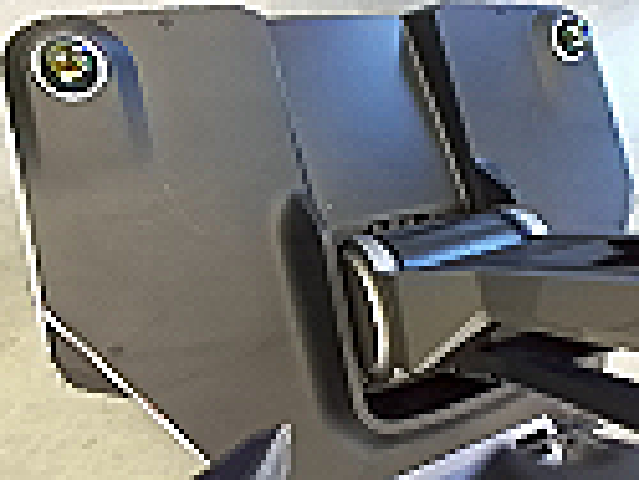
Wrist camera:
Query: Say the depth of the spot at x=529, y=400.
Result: I'd say 0.470 metres.
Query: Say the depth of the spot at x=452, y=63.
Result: I'd say 0.506 metres.
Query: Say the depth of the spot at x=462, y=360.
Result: I'd say 0.306 metres.
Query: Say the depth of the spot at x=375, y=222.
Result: I'd say 0.475 metres.
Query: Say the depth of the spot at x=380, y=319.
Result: I'd say 0.357 metres.
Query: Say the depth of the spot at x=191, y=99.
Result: I'd say 0.420 metres.
